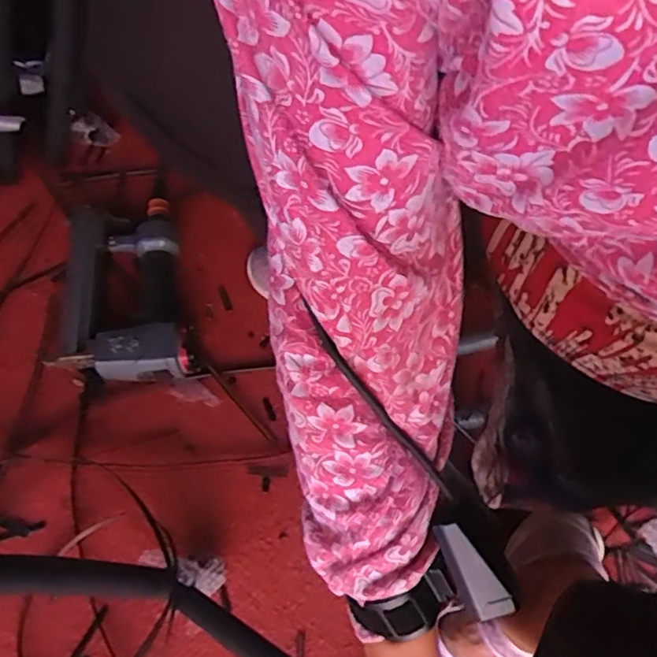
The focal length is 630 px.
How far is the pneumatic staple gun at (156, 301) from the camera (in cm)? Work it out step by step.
Edge pixels: (152, 199), (152, 380)
Physical size ≈ 21.4 cm
Size in the image = 380 − 199 = 181 px
Depth = focal length × physical size / size in the image = 630 × 21.4 / 181 = 74.5 cm
